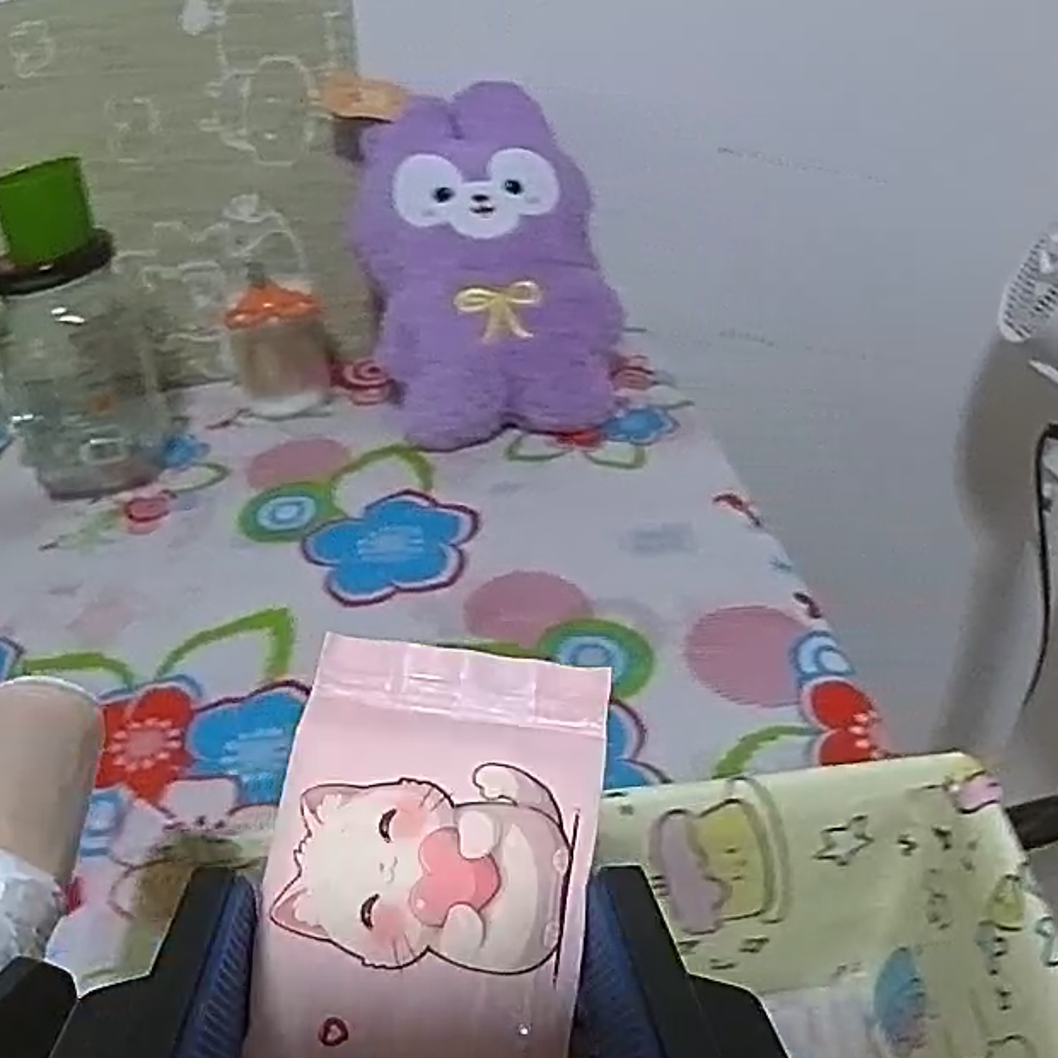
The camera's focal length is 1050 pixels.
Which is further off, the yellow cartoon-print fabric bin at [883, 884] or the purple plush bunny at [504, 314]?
purple plush bunny

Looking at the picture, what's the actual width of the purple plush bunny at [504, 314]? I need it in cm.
12.1

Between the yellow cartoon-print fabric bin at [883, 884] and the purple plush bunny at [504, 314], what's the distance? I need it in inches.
15.1

